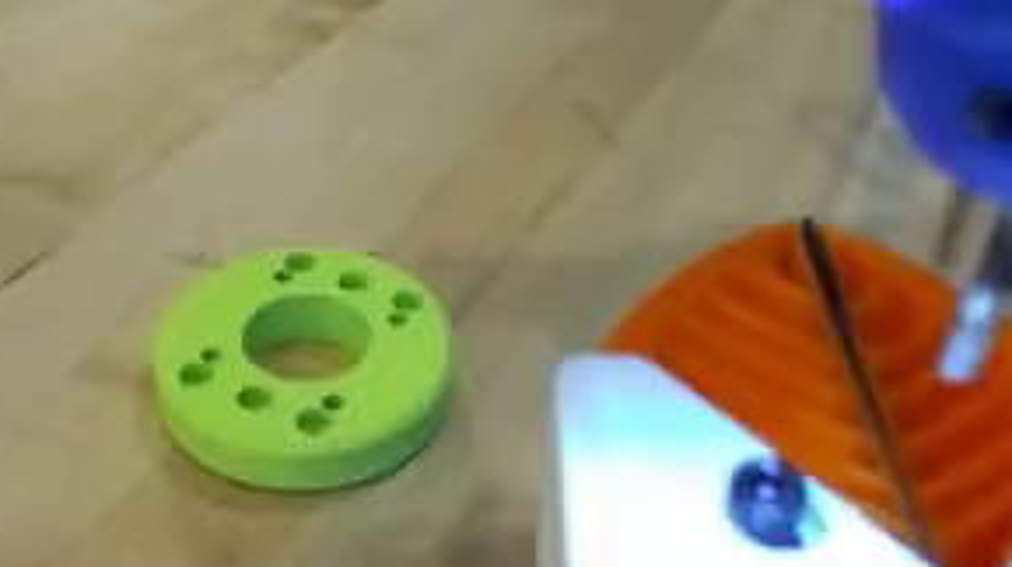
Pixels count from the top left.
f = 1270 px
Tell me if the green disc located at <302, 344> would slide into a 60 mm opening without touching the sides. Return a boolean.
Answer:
false
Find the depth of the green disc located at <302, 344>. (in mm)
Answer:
approximately 398 mm
